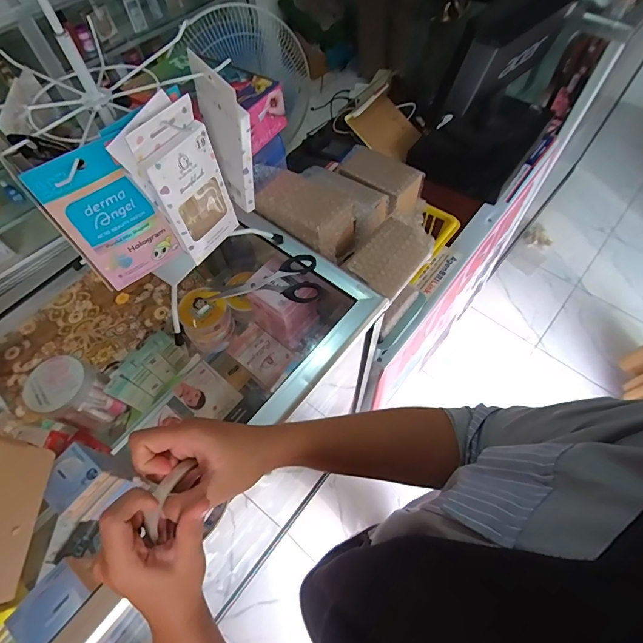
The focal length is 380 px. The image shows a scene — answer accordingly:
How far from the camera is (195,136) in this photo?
321 millimetres

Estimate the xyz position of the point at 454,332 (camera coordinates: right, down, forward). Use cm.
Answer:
(60.7, 4.8, 171.6)

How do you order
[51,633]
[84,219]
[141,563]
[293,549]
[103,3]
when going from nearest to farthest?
[141,563] → [84,219] → [51,633] → [293,549] → [103,3]

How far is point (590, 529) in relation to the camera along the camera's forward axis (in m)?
0.22

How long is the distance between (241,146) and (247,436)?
0.27 meters

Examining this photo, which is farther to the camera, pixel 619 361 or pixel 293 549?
pixel 619 361

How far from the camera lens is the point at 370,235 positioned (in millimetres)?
560

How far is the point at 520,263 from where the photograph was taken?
5.300 feet

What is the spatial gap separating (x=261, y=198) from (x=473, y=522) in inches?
18.54

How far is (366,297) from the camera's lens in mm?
475

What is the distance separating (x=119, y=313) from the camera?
164.0 centimetres

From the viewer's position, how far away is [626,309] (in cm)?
148.8

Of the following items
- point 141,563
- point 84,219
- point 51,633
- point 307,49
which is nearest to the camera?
point 141,563

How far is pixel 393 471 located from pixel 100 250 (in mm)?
361

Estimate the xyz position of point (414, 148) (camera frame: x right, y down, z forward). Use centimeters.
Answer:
(21.7, -40.7, 88.4)

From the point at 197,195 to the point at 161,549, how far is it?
12.01 inches

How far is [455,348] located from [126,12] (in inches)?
75.64

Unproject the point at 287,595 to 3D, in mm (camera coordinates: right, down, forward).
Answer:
(-105, 850, 1170)

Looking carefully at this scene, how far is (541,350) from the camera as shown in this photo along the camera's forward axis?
1.46 metres

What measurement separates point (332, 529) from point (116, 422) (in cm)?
91.3

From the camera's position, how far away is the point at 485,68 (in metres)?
0.69

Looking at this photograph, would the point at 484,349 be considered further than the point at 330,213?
Yes
